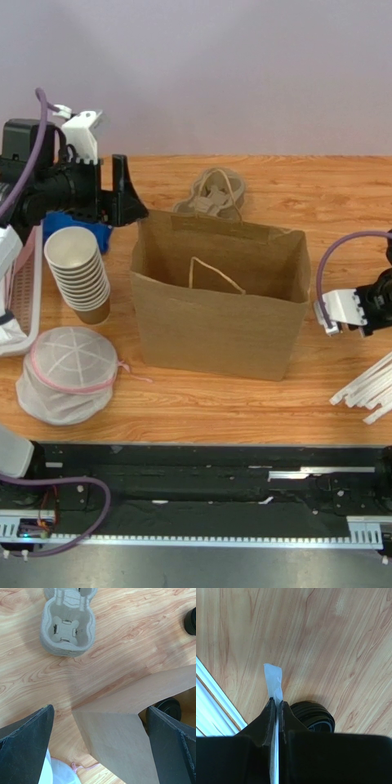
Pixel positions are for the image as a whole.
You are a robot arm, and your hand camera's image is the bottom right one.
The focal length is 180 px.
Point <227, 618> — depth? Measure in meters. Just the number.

0.187

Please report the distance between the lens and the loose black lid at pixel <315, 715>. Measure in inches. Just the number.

10.3

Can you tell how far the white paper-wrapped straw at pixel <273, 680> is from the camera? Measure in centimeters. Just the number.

14.7

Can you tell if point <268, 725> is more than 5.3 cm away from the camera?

Yes

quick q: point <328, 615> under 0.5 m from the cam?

Yes

